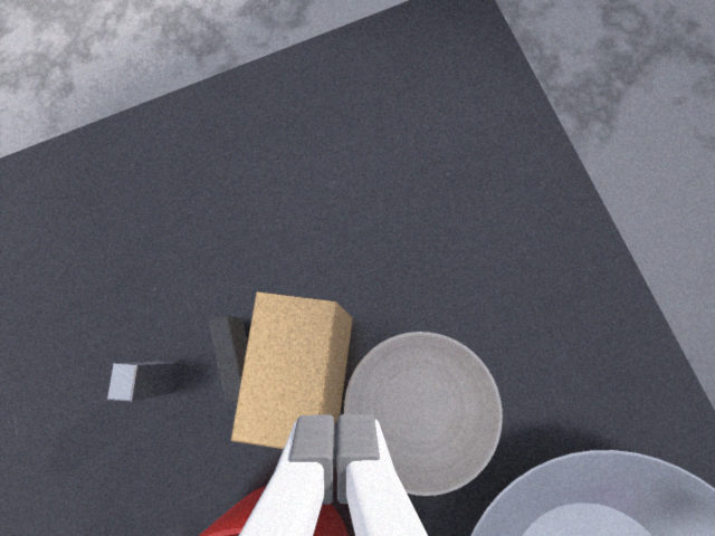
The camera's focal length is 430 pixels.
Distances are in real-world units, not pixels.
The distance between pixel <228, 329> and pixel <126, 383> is 5.9 centimeters.
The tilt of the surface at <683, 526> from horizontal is 36 degrees.
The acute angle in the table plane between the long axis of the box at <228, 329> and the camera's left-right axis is 74 degrees.
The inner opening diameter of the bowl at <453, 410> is 8.4 centimeters.
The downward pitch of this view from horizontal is 79 degrees.
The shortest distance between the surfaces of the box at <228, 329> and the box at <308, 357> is 1.7 centimeters.
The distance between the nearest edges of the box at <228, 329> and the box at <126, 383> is 3.4 centimeters.
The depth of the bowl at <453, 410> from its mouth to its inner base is 2.8 centimeters.
